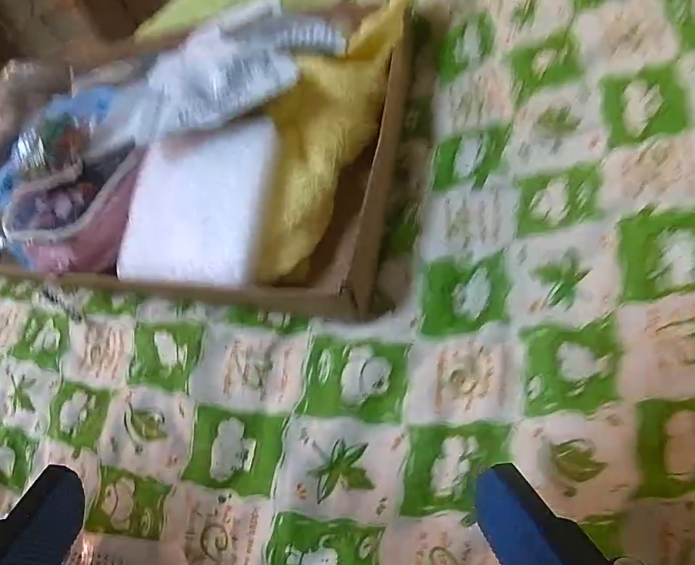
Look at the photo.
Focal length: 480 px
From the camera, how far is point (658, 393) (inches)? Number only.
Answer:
4.7
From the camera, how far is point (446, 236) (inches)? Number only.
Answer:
7.7
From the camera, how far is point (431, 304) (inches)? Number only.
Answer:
7.2
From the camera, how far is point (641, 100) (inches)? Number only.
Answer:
6.1
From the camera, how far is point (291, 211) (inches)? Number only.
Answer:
7.5
